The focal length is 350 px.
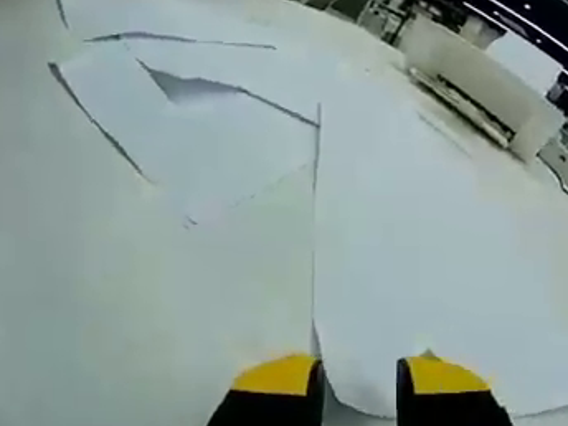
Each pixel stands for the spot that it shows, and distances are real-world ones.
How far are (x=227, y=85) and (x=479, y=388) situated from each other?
0.906 ft

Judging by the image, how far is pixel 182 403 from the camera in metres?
0.097

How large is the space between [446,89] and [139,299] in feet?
2.585

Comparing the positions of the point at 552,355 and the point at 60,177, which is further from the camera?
the point at 552,355

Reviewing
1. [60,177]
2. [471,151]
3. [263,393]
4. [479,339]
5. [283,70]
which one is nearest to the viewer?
[263,393]

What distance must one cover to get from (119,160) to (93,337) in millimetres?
96

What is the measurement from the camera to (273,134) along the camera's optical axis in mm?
247

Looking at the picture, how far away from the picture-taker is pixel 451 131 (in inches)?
19.25

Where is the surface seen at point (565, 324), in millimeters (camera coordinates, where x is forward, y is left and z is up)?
(208, -227, -98)

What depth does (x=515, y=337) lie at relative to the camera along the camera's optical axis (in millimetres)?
176

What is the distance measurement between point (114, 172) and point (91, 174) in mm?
12

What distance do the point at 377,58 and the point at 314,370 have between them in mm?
751

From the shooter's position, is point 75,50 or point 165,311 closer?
point 165,311

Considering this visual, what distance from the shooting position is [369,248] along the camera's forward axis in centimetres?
19.2

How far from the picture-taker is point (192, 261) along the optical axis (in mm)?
141

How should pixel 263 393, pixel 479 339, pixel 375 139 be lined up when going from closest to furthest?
pixel 263 393, pixel 479 339, pixel 375 139

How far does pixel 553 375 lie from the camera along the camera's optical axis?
158mm

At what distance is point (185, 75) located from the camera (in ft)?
0.870

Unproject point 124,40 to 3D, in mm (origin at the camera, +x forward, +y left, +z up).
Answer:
(272, 156, 155)

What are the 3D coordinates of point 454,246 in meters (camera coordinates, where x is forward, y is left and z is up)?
(0.229, -0.122, -0.025)

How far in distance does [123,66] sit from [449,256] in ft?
0.925

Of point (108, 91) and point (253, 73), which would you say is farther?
point (253, 73)

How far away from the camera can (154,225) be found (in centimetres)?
14.7
